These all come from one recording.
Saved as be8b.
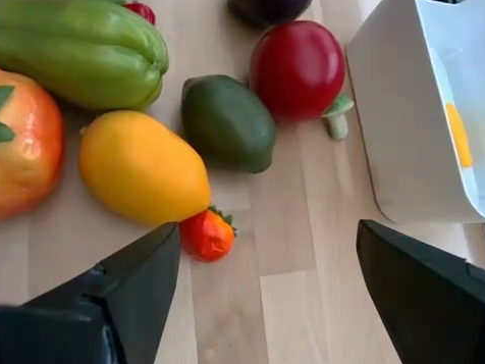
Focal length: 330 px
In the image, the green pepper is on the left.
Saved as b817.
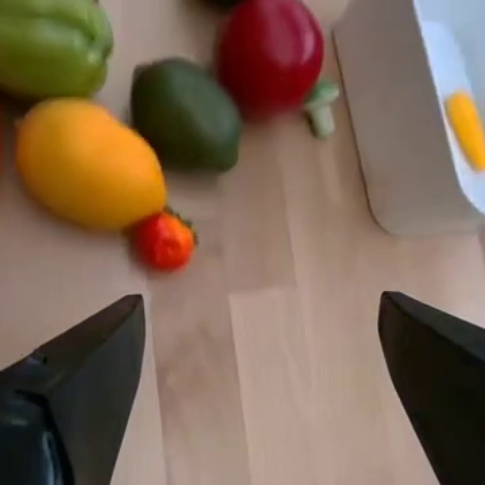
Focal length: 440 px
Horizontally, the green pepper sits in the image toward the left.
